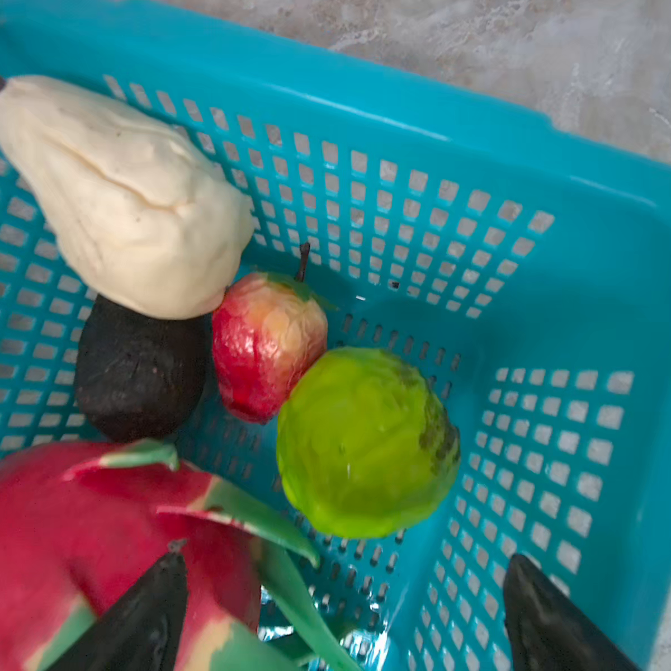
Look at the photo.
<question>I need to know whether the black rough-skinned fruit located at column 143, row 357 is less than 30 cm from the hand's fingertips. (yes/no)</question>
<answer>Yes.</answer>
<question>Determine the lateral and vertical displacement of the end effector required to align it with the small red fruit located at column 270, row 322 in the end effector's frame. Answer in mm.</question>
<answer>Left 36 mm / up 26 mm.</answer>
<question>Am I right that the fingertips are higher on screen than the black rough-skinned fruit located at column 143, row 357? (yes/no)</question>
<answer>No.</answer>
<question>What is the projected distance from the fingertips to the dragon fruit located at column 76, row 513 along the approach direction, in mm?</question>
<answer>32 mm.</answer>
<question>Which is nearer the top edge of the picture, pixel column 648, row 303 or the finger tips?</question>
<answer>Pixel column 648, row 303.</answer>
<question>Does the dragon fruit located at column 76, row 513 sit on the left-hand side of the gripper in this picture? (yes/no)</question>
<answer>Yes.</answer>
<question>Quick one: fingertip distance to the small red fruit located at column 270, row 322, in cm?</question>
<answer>9.7 cm.</answer>
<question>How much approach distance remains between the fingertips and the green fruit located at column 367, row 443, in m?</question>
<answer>0.040 m.</answer>
